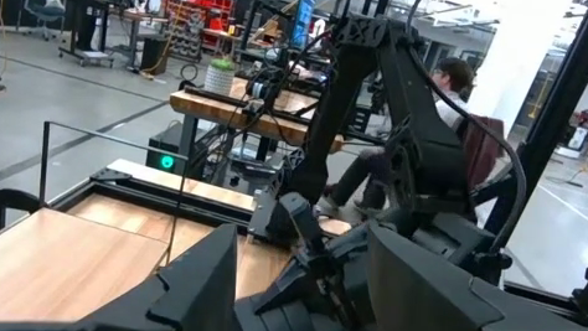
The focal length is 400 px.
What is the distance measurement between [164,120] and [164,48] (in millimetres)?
1442

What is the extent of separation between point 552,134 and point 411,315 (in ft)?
2.336

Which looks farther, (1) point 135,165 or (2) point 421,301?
(1) point 135,165

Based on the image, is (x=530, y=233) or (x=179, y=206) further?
(x=530, y=233)

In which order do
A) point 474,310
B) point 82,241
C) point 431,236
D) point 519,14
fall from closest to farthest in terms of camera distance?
point 474,310 → point 431,236 → point 82,241 → point 519,14

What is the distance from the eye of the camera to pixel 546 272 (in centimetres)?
298.9

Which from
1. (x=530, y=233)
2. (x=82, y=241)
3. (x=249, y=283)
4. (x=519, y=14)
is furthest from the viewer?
(x=519, y=14)

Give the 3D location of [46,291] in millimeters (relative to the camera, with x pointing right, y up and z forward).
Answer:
(-279, -143, 432)

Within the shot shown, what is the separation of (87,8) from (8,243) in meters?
5.621

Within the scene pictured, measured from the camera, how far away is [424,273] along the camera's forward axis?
0.074m

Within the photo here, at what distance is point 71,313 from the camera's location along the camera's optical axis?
0.413 metres

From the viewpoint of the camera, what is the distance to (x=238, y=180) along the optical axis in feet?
8.959

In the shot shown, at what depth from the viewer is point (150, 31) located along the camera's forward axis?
17.994ft

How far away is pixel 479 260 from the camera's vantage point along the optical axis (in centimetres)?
36.3

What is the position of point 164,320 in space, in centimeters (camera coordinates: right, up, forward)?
(-2.0, -2.3, 5.9)

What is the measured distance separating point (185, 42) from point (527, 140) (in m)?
4.977

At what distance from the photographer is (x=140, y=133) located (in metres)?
3.701

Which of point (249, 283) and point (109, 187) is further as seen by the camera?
point (109, 187)

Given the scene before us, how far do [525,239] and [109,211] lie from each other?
143.28 inches

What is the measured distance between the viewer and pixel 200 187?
88.1 centimetres

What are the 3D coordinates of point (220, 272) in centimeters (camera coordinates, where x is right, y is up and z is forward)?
(-1.6, -2.3, 8.4)

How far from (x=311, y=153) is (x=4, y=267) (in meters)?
0.465

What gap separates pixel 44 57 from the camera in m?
5.177
